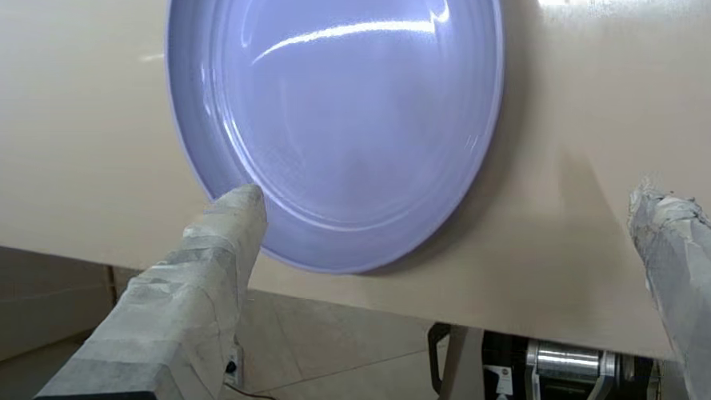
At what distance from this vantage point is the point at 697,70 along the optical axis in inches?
6.86

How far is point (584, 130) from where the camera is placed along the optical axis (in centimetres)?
20.1

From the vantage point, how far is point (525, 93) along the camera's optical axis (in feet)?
0.70

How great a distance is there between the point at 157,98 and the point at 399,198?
19.3cm

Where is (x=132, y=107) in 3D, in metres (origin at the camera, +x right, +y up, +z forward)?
(-0.152, 0.063, 0.375)

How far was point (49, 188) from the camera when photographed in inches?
18.22

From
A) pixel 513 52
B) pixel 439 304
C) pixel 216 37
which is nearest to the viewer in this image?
pixel 513 52

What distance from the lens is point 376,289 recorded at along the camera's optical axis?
274 millimetres

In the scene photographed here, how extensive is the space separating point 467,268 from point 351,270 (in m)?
0.06

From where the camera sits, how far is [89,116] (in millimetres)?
408

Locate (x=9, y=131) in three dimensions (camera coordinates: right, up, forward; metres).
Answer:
(-0.300, 0.059, 0.483)

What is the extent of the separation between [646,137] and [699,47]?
0.04 metres

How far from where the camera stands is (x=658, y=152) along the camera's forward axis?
18.5 centimetres

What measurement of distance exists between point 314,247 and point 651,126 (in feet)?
0.57

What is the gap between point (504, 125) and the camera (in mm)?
221

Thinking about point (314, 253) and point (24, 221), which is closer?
point (314, 253)

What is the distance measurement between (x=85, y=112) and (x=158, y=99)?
0.09 meters

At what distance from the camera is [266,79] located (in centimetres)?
29.8

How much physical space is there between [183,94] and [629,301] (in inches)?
10.12

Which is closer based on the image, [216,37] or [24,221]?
[216,37]

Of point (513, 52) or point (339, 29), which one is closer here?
point (513, 52)

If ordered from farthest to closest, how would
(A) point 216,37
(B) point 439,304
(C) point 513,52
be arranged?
(A) point 216,37 → (B) point 439,304 → (C) point 513,52

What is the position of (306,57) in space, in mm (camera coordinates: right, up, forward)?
(-25, 75, 279)
